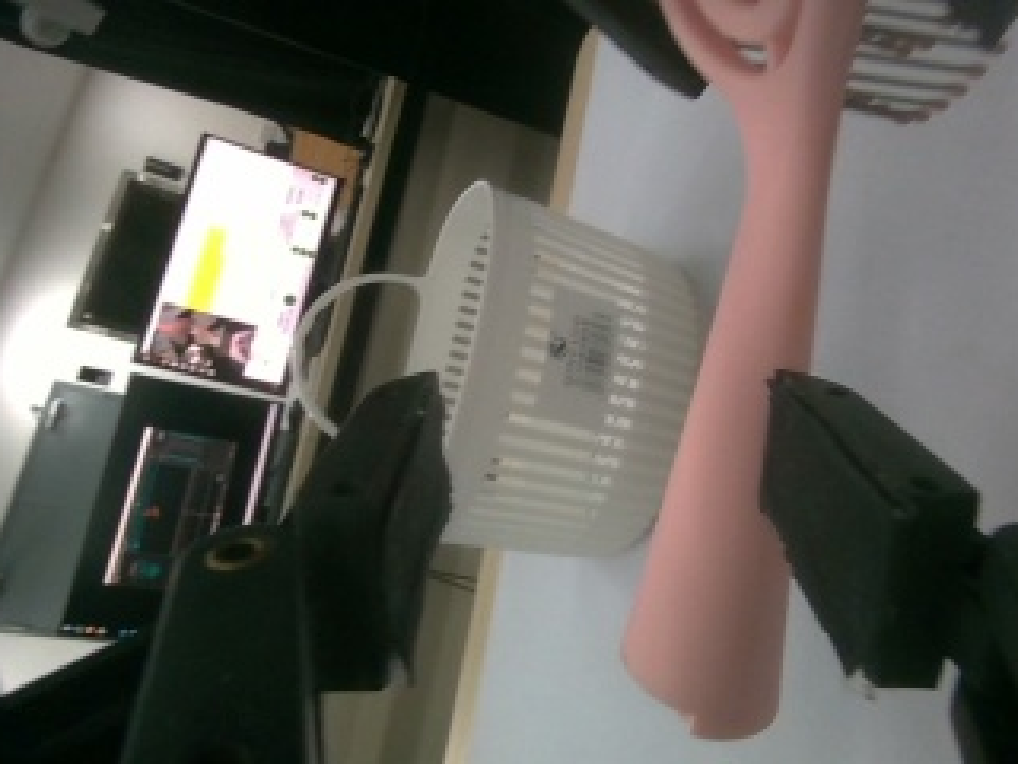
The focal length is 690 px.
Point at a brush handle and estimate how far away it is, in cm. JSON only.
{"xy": [704, 641], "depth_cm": 11.9}
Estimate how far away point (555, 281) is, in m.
0.26
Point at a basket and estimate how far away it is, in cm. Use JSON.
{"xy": [558, 329], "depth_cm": 25.6}
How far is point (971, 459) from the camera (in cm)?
17.1
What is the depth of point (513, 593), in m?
0.40
